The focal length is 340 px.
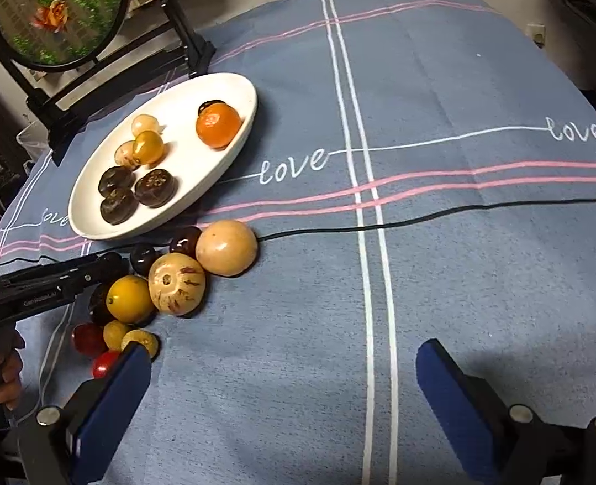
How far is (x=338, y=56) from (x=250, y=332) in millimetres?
316

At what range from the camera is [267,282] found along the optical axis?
232 mm

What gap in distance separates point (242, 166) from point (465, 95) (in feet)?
0.71

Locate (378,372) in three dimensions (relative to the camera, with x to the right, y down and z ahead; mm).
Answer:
(45, 72, 175)

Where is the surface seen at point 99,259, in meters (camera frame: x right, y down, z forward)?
(-0.168, 0.013, 0.253)

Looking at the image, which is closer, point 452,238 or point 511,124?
point 452,238

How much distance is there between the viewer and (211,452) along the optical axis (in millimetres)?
175

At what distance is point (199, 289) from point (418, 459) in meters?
0.18

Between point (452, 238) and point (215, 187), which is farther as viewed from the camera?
point (215, 187)

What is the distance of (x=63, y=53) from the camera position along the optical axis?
42.6 cm

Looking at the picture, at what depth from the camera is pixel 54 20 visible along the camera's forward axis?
1.210ft

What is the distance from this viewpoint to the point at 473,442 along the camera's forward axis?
6.7cm

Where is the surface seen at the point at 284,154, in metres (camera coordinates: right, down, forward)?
(-0.012, -0.079, 0.298)

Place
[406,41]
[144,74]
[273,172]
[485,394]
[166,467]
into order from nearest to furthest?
1. [485,394]
2. [166,467]
3. [273,172]
4. [406,41]
5. [144,74]

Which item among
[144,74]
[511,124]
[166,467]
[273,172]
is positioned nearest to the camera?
[166,467]

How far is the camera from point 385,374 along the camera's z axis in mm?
173

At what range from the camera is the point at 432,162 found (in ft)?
0.75

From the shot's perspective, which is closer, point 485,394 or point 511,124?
point 485,394

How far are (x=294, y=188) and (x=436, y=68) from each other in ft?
0.63

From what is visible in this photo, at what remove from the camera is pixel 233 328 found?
0.723 ft

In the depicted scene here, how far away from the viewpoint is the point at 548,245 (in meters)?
0.17

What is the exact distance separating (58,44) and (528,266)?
70.6 centimetres

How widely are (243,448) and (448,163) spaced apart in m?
0.23
